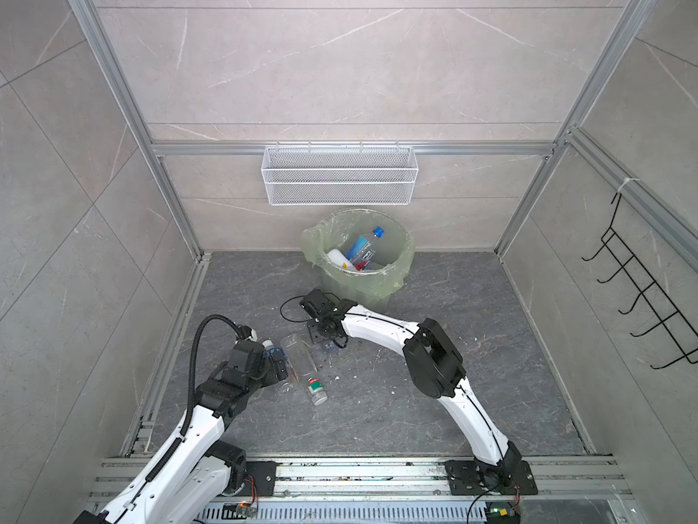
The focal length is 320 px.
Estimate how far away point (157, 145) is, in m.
0.92
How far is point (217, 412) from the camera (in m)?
0.54
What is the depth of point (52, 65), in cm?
62.7
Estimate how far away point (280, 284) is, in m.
1.13
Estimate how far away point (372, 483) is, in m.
0.75
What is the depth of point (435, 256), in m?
1.21
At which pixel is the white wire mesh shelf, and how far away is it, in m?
(290, 180), 0.952 m
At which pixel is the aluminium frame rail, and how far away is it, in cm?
(87, 13), 68.3 cm
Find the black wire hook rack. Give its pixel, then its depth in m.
(695, 349), 0.588 m
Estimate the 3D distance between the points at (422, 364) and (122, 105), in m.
0.96
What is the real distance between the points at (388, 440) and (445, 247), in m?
0.76
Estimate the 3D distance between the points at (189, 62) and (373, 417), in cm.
100.6
